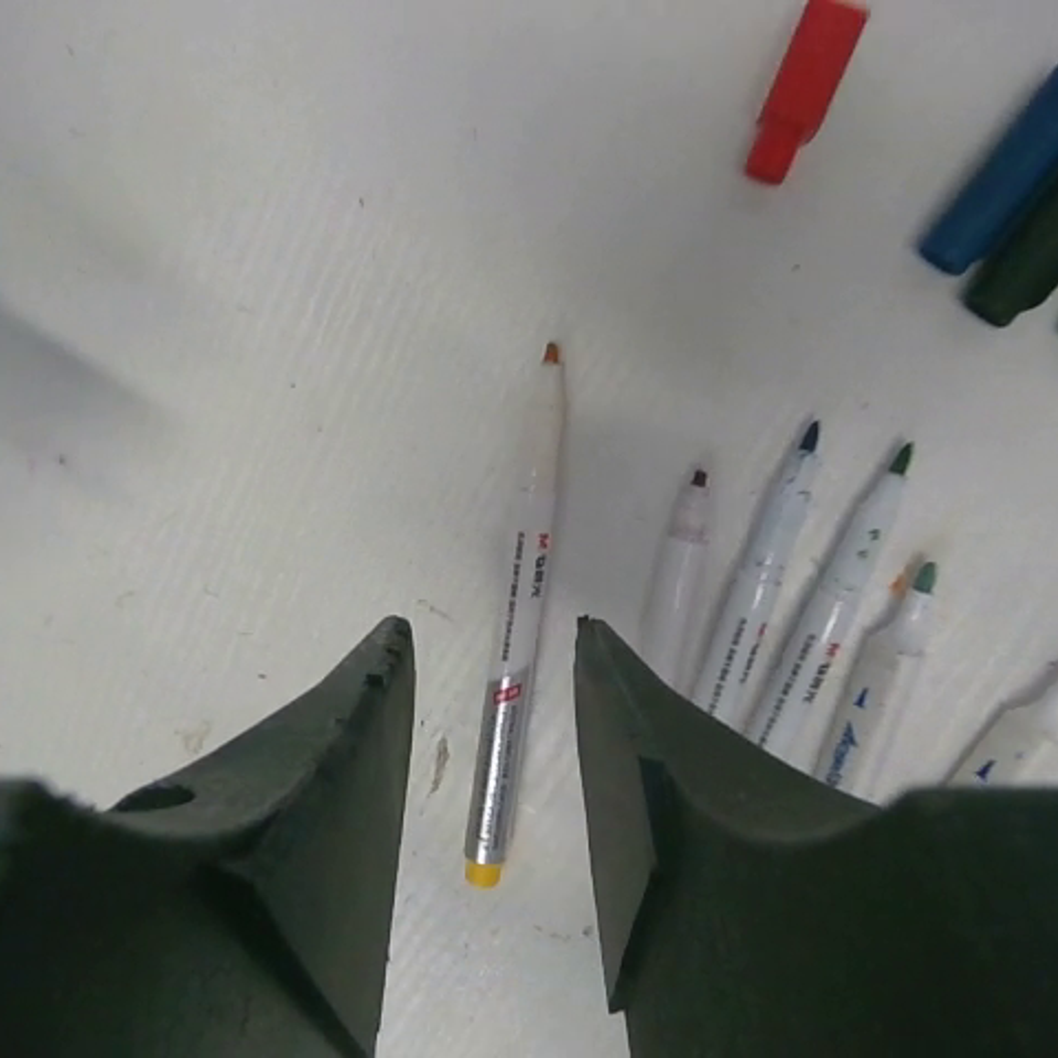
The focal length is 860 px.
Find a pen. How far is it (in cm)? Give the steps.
Position in the image: (532, 512)
Edges: (481, 887), (557, 346)
Size in pixels = sqrt((557 - 481)^2 + (887 - 346)^2) = 546 px
Real size: about 13.6 cm
Distance from the camera = focal length * real size / size in pixels = 860 * 13.6 / 546 = 21.4 cm
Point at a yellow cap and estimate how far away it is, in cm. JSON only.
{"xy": [483, 876], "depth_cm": 21.8}
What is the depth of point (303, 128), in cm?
19.9
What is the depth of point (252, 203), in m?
0.204
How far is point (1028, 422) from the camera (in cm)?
18.1
